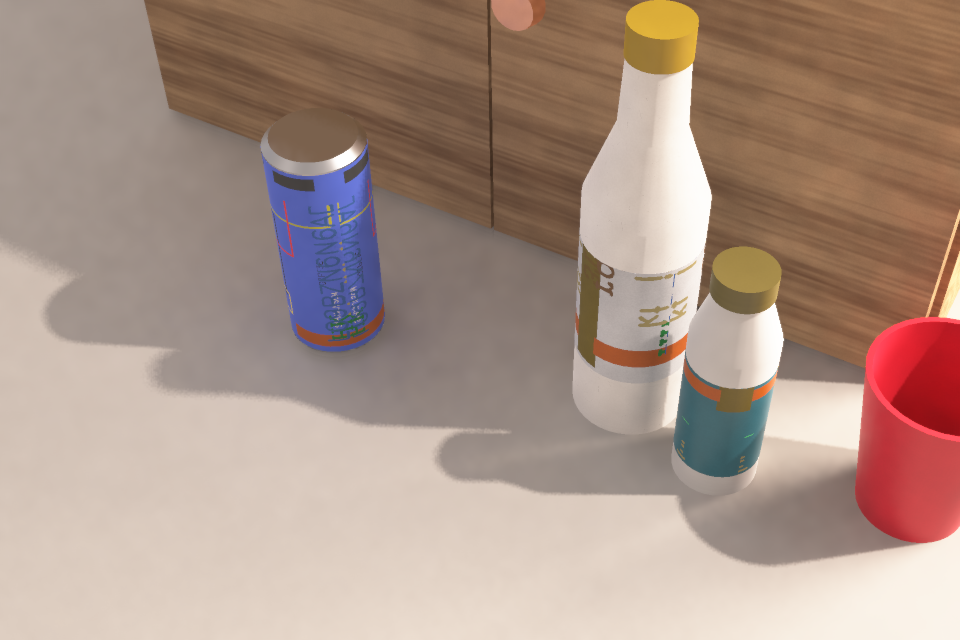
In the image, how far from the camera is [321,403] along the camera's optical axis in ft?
2.29

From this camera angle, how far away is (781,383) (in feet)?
2.30

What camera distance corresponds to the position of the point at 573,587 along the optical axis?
2.009 feet

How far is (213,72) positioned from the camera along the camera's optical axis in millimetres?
835

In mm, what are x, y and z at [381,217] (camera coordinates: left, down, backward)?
(61, -64, -805)

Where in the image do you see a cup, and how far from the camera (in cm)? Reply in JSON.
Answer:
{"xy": [902, 450], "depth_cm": 57.7}

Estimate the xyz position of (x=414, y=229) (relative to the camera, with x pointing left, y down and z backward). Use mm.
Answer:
(40, -56, -796)

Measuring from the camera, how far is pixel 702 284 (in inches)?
28.62

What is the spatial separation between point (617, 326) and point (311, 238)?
0.532 feet

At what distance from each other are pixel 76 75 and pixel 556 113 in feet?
1.31

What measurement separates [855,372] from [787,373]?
3.7 centimetres

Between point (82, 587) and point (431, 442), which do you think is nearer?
point (82, 587)

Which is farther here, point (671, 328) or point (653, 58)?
point (671, 328)

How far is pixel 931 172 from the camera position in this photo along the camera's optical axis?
604 millimetres

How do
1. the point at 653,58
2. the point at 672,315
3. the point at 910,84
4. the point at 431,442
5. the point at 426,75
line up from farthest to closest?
the point at 426,75 → the point at 431,442 → the point at 672,315 → the point at 910,84 → the point at 653,58

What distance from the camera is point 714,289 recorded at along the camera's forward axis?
57.0 centimetres

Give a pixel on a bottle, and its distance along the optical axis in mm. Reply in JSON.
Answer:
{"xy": [729, 374], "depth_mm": 586}

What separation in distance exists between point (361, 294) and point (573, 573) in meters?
0.19

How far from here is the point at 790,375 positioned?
27.74 inches
